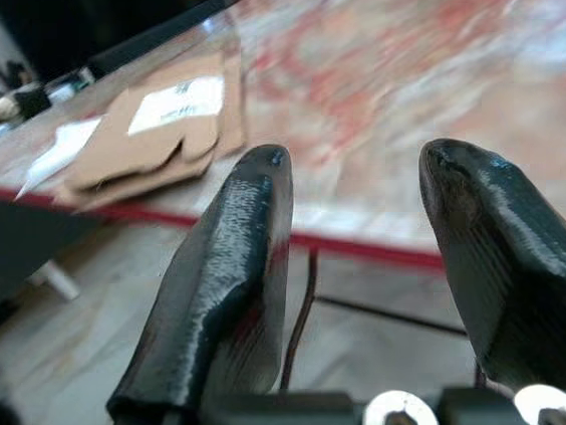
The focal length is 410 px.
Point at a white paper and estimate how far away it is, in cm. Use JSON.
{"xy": [197, 97], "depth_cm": 42.4}
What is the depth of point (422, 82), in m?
0.329
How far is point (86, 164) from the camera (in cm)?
35.5
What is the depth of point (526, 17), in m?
0.378
